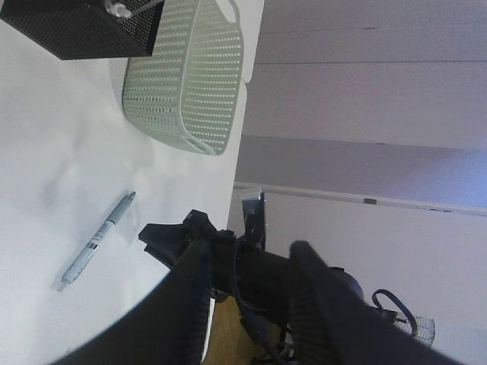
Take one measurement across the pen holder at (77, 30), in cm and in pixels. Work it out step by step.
Actual span: about 12.3 cm
Opposite edges: (16, 29), (157, 29)
Span in the image = 157 - 16 = 141 px
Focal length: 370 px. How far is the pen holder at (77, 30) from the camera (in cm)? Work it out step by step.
Depth = focal length * actual span / span in the image = 370 * 12.3 / 141 = 32.3 cm
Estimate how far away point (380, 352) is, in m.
0.064
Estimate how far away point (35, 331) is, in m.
0.378
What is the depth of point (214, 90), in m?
0.592
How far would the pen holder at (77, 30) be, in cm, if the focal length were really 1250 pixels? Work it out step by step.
Depth = focal length * actual span / span in the image = 1250 * 12.3 / 141 = 109.0 cm
